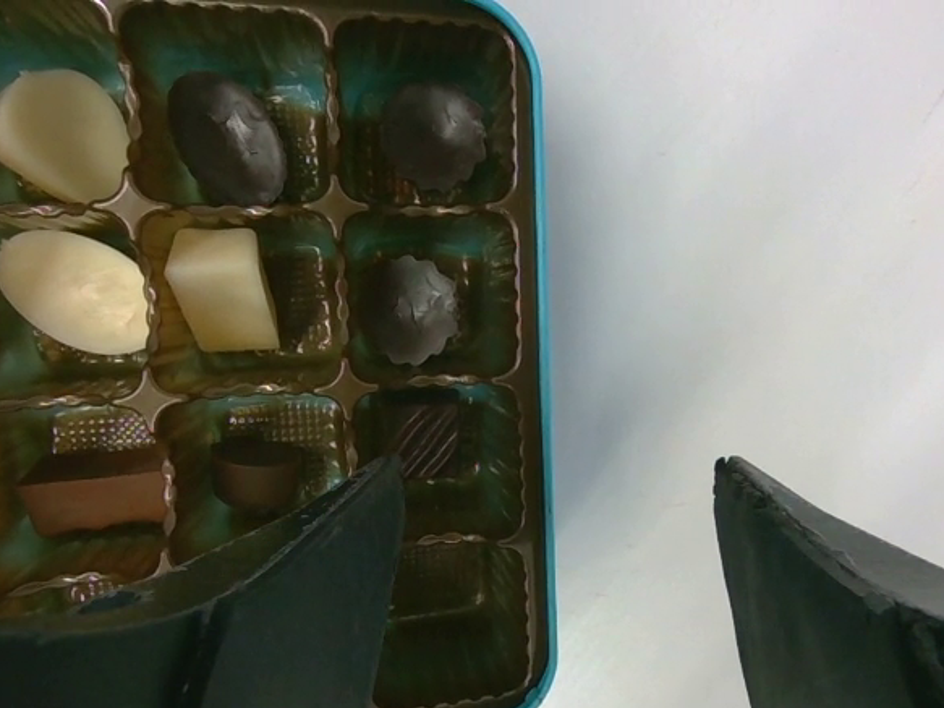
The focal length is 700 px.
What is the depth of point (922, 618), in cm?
6.6
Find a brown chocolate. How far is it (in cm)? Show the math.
Location: (89, 490)
Edges: (87, 452), (98, 529)
Apparent size = √((98 - 87)² + (529 - 452)²) = 78 px
True size ≈ 2.0 cm
Depth = focal length · true size / apparent size = 700 · 2.0 / 78 = 17.9 cm
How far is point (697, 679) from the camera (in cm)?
26.4
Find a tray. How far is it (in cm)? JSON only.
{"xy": [8, 397], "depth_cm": 16.6}
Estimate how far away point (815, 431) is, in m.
0.265
